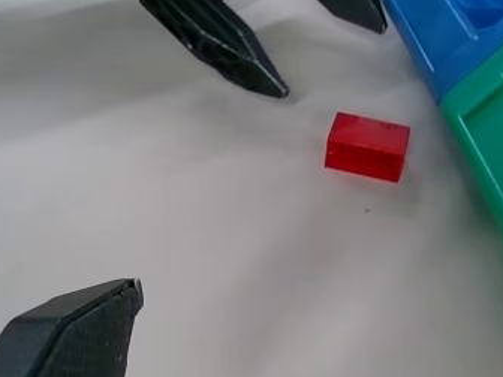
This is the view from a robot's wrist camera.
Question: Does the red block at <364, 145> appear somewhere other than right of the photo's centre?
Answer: No

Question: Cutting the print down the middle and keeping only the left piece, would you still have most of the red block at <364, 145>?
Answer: No

